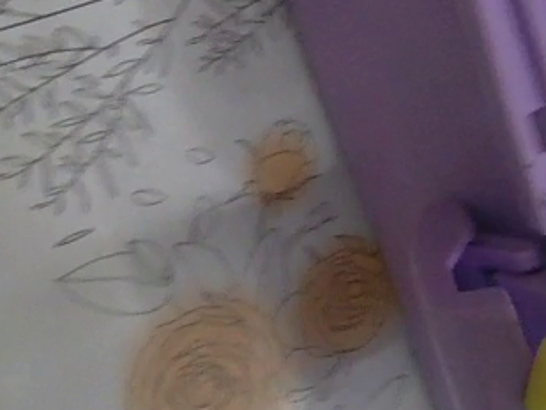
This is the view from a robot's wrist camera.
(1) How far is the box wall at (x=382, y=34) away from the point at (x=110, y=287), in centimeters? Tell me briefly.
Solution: The Euclidean distance from the box wall at (x=382, y=34) to the point at (x=110, y=287) measures 7.9 centimeters.
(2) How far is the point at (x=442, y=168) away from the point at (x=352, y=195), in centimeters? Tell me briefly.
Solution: The Euclidean distance from the point at (x=442, y=168) to the point at (x=352, y=195) measures 4.5 centimeters.
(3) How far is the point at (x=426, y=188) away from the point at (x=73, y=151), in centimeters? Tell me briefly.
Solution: The Euclidean distance from the point at (x=426, y=188) to the point at (x=73, y=151) measures 7.4 centimeters.
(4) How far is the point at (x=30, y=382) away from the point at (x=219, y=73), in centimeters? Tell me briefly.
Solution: The Euclidean distance from the point at (x=30, y=382) to the point at (x=219, y=73) measures 8.1 centimeters.
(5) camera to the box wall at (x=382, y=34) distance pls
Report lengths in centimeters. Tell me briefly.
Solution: Seen from the camera, the box wall at (x=382, y=34) lies at a depth of 13.3 centimeters.
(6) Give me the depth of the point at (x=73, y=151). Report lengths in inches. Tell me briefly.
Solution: The range from the camera to the point at (x=73, y=151) is 5.7 inches.
